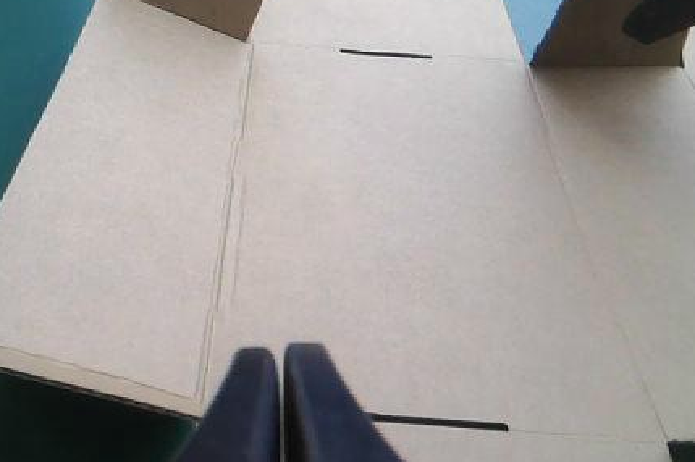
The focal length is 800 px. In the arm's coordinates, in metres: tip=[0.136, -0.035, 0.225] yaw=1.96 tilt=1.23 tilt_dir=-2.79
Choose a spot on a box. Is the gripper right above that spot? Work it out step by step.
Box: pixel (409, 204)
Spot straight below the gripper: below the picture
Offset right in the picture ~ 0.085 m
Offset up in the picture ~ 0.237 m
Picture right, in the arm's axes = (cos(yaw), sin(yaw)) = (cos(1.96), sin(1.96)) = (-0.379, 0.925)
Picture up, in the arm's axes = (-sin(yaw), cos(yaw)) = (-0.925, -0.379)
Move = offset right * picture right + offset up * picture up = 0.085 * (-0.379, 0.925) + 0.237 * (-0.925, -0.379) = (-0.251, -0.011) m
Target = tip + move = (0.136, -0.035) + (-0.251, -0.011) = (-0.115, -0.046) m
Distance to move = sqrt((-0.251)**2 + (-0.011)**2) = 0.251 m
Lined up (within 0.02 m)? 0.251 >= 0.02, so no
